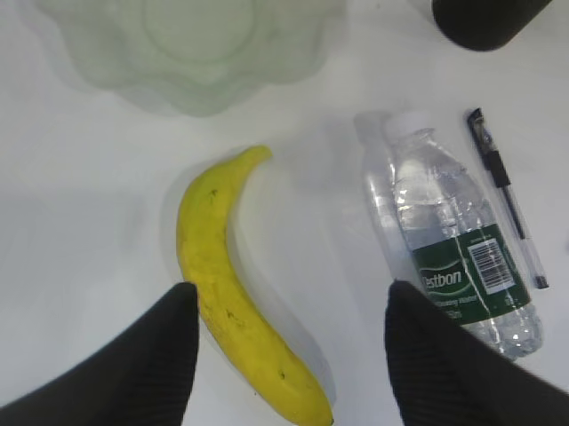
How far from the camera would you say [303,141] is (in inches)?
13.43

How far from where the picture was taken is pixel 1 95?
0.32 metres

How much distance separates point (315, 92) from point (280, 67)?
0.04 metres

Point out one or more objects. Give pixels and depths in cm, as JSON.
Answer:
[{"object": "banana", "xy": [223, 274], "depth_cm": 27.7}, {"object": "bottle", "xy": [454, 257], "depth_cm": 27.8}]

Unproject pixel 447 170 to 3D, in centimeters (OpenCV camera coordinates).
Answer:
(11.1, -1.9, 29.8)

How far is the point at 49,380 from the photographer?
0.28 metres

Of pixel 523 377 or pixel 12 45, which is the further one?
pixel 12 45

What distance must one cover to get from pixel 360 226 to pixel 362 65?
13.5 cm

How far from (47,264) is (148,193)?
8.0cm

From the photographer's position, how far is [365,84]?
0.36 m

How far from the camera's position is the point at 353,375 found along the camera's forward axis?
304 millimetres

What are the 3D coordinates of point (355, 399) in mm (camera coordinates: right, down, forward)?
(48, 137, 301)

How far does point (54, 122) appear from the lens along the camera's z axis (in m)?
0.32

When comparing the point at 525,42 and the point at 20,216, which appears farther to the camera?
the point at 525,42

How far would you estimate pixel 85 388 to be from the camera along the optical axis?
0.07 metres

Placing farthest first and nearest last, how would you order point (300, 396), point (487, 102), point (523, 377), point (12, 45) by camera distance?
point (487, 102) > point (12, 45) > point (300, 396) > point (523, 377)

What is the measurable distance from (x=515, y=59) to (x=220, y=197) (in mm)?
283

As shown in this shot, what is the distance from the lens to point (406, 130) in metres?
0.32
